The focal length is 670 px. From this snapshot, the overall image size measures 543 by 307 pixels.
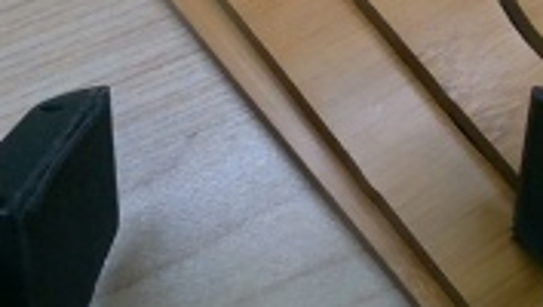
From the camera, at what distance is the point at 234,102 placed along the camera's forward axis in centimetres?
12.4

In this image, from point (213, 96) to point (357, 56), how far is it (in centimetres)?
2.8

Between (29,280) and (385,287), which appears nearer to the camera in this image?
(29,280)

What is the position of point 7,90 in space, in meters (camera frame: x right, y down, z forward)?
(-0.050, -0.012, 0.123)

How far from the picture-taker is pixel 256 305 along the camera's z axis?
109mm

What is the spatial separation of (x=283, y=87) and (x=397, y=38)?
23mm

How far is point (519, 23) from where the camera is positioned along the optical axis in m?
0.126

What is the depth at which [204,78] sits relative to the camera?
4.95 inches

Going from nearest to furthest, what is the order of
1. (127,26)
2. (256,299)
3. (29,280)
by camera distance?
1. (29,280)
2. (256,299)
3. (127,26)

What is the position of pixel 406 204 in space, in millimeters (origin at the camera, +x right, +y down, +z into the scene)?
(22, 8, 110)

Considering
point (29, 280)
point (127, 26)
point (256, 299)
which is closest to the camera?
point (29, 280)

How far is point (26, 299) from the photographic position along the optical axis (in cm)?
6.7

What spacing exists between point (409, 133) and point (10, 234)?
72 mm

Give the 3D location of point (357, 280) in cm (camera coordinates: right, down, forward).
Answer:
(1.4, 2.1, 11.1)

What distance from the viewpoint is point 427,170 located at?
11.3cm

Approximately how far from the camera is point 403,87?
0.393 ft

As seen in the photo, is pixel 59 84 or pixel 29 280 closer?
pixel 29 280

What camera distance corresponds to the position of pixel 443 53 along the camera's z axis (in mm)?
120

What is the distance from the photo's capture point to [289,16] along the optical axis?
125 mm

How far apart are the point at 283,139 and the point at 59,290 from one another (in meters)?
0.055

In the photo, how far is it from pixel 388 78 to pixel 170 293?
2.10 inches

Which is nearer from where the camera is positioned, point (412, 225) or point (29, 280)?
point (29, 280)
